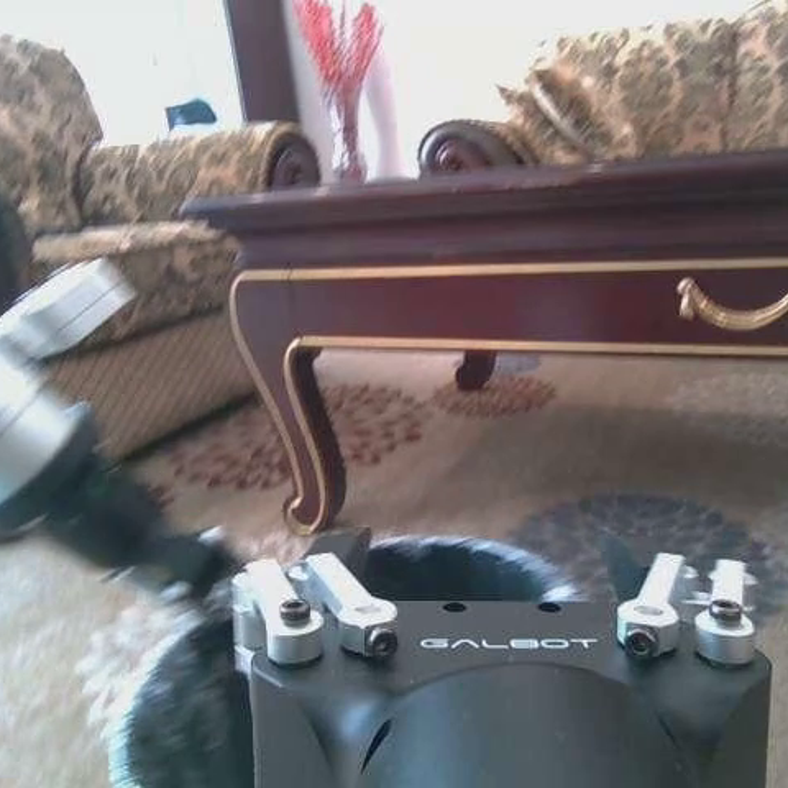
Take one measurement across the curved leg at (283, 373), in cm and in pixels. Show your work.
Real size ≈ 38.3 cm
Endpoints: (257, 279), (326, 524)
Size in pixels = √((326 - 257)² + (524 - 279)²) = 255 px
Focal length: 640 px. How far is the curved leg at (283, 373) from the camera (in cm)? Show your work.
Depth = focal length · real size / size in pixels = 640 · 38.3 / 255 = 96.1 cm
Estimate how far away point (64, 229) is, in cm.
159.3
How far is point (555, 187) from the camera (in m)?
0.657
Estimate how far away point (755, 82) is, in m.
2.061
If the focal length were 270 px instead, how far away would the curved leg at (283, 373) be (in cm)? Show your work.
Depth = focal length · real size / size in pixels = 270 · 38.3 / 255 = 40.6 cm
